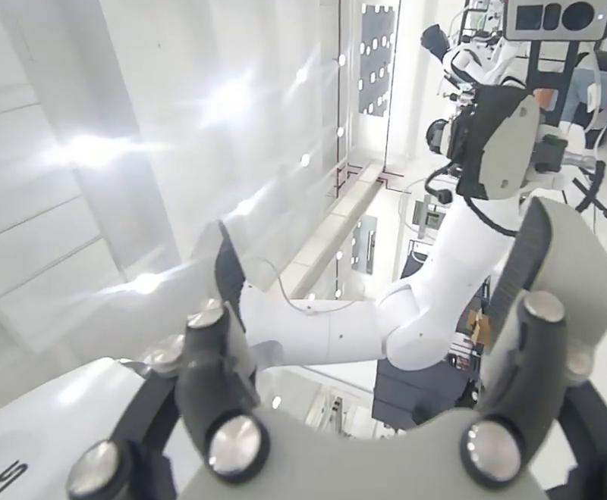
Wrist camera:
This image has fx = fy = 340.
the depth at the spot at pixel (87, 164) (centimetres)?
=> 477 cm.
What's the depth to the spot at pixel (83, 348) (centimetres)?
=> 528 cm.
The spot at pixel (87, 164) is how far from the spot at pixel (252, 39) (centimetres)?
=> 326 cm.
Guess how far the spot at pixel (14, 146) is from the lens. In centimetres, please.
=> 434 cm.
